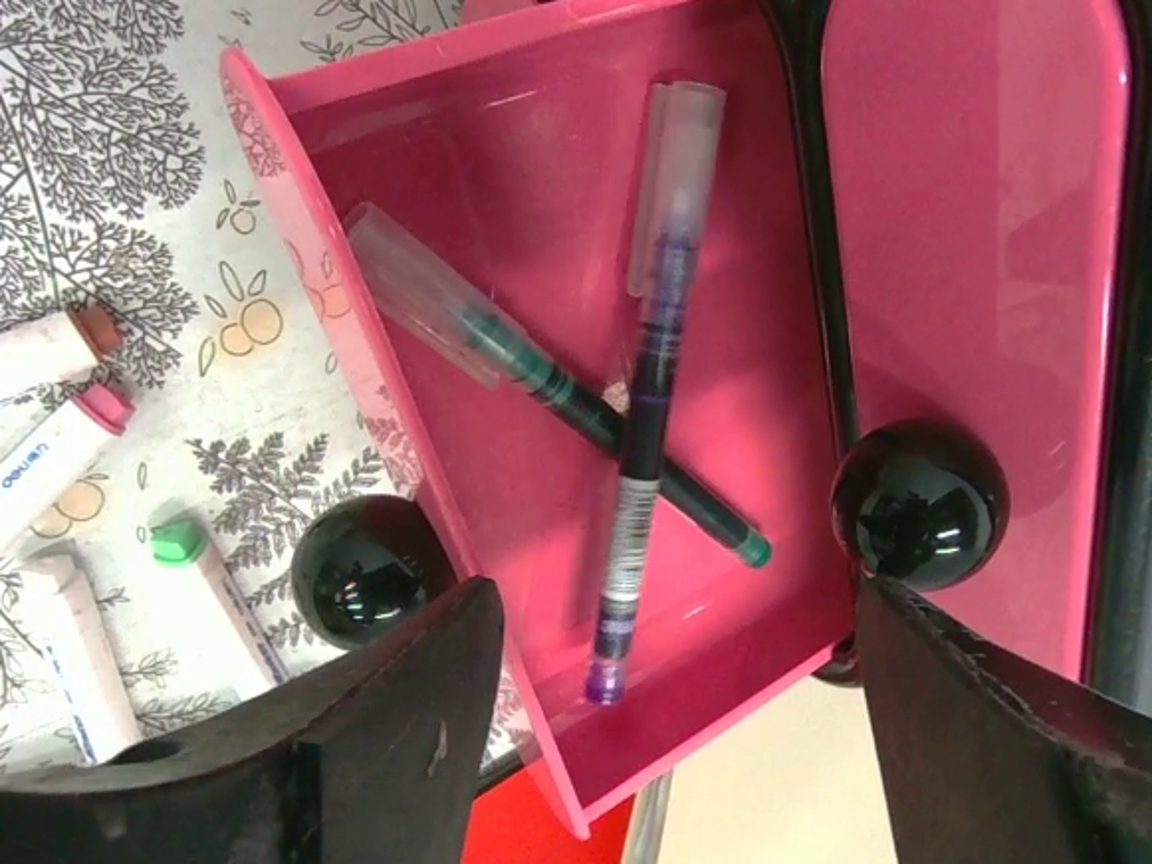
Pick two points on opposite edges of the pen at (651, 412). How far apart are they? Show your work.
Real size ≈ 14.0 cm
Opposite edges: (617, 701), (690, 85)
Apparent size = sqrt((690 - 617)^2 + (701 - 85)^2) = 620 px
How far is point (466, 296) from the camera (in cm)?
16.2
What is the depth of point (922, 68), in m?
0.118
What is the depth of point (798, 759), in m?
0.390
